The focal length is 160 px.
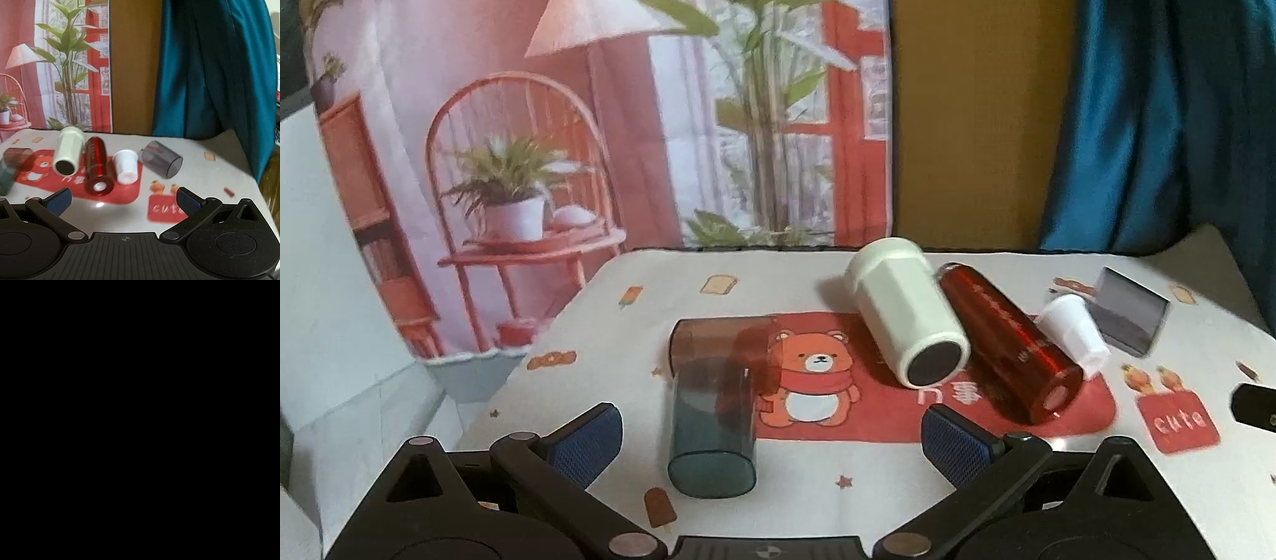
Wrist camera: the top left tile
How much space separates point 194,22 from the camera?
1.165 ft

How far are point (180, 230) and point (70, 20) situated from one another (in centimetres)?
86.8

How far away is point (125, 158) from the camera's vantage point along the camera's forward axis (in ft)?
1.27

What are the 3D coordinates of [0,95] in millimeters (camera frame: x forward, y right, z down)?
(670, -829, -289)

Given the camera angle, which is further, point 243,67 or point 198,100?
point 198,100

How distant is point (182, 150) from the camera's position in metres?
0.54

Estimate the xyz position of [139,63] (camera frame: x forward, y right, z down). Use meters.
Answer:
(0.579, 0.004, -0.299)

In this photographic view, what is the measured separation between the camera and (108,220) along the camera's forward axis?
0.29m

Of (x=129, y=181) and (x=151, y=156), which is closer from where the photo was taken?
(x=129, y=181)

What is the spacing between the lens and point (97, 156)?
0.39 meters

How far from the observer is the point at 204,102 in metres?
0.49

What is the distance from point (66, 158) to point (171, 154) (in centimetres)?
26.3

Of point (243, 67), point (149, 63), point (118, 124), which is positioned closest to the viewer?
point (243, 67)

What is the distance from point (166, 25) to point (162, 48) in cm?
8.0

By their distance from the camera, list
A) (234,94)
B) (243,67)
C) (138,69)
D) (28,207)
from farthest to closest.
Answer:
1. (138,69)
2. (234,94)
3. (243,67)
4. (28,207)

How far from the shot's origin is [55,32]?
578 mm

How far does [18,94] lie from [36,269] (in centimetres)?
98.4

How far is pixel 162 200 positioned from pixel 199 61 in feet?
1.29

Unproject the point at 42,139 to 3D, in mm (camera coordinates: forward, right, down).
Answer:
(563, -393, -7)

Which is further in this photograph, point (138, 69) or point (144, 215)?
point (138, 69)

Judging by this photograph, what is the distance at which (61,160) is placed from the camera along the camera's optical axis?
359mm

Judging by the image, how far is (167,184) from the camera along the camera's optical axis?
0.39 m

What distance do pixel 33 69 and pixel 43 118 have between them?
0.30m
